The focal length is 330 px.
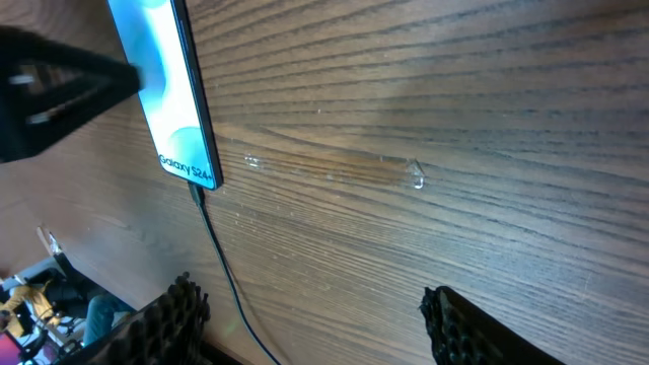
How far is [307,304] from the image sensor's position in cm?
29.3

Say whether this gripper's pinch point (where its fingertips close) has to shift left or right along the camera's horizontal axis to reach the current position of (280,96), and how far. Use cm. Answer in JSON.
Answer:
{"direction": "left", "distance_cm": 2.5}

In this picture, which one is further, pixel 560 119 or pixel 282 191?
pixel 282 191

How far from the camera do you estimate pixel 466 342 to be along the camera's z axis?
0.241 feet

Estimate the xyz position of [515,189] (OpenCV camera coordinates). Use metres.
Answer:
(0.089, 0.004, 0.150)

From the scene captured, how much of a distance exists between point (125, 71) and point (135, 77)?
0.040 feet

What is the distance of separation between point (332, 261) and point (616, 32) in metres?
0.197

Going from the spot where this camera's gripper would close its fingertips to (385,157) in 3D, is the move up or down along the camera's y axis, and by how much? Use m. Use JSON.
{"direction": "up", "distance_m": 0.047}

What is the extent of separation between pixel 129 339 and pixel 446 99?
0.469 feet

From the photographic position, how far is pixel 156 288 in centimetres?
51.2

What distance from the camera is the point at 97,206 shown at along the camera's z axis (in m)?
0.480

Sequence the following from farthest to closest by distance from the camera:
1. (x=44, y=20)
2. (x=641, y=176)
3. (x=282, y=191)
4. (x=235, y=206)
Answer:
(x=44, y=20) > (x=235, y=206) > (x=282, y=191) > (x=641, y=176)

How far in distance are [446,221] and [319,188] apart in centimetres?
8.1

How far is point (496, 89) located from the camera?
13.5cm

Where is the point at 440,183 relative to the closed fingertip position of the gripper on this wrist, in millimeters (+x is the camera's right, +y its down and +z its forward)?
(61, -34, 74)

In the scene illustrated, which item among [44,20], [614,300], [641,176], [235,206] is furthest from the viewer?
[44,20]

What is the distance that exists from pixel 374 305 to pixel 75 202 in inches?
20.89

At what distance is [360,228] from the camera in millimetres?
214

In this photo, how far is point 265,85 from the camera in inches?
7.90

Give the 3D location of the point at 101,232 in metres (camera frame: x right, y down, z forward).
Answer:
(-0.360, 0.085, 0.535)

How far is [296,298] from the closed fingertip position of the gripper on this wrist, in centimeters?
21.8

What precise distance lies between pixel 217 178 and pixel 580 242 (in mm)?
235

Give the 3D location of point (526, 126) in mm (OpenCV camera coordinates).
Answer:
(85, -23, 136)

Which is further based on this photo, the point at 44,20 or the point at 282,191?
the point at 44,20

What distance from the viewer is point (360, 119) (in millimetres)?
176

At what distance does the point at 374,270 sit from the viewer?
0.738ft
